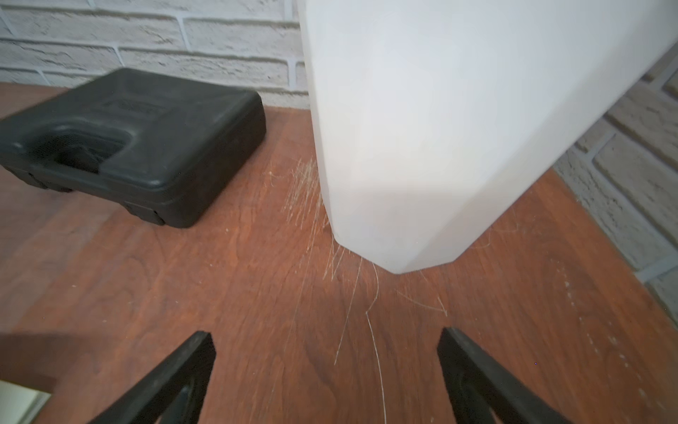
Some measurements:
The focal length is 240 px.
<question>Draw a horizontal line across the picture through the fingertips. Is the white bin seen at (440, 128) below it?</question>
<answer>No.</answer>
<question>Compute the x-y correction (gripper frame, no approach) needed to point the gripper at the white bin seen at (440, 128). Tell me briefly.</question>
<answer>Go 4.9 cm to the right and 7.1 cm up.</answer>
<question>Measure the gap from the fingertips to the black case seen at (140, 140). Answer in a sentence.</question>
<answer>Measured at the fingertips, my distance to the black case seen at (140, 140) is 25.5 cm.</answer>
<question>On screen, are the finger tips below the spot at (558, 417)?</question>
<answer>No.</answer>
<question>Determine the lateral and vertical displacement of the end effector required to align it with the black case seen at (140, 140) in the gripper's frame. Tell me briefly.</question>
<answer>You'd move 18.6 cm to the left and 4.0 cm up.</answer>
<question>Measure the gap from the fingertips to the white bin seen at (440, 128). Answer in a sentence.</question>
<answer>Measured at the fingertips, my distance to the white bin seen at (440, 128) is 9.8 cm.</answer>
